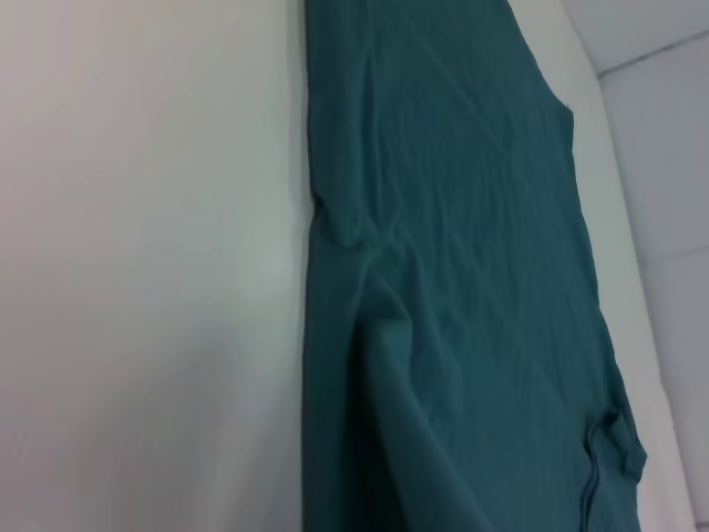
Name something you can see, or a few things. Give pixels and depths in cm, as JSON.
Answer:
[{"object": "blue shirt", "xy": [443, 277], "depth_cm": 34.9}]

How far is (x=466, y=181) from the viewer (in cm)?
43.8

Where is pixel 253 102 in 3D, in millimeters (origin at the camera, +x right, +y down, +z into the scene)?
(-36, -64, 258)

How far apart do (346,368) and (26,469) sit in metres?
0.12

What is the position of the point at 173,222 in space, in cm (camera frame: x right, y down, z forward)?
(-5.2, -1.5, 20.3)

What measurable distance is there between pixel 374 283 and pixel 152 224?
0.10 m

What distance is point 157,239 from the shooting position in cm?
19.6

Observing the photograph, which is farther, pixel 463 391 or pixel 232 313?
pixel 463 391

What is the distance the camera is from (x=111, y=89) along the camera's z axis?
19.7cm

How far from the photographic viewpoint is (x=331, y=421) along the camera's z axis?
233 millimetres

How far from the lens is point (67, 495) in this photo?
0.15 metres

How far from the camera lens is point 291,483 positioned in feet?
0.71

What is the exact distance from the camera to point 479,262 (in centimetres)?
40.9

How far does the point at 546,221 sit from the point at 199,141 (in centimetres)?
42.7

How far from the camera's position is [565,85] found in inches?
34.48

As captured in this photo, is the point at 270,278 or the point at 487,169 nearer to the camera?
the point at 270,278

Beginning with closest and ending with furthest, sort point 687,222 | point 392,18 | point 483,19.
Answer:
point 392,18 < point 483,19 < point 687,222

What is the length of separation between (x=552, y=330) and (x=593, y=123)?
0.59m
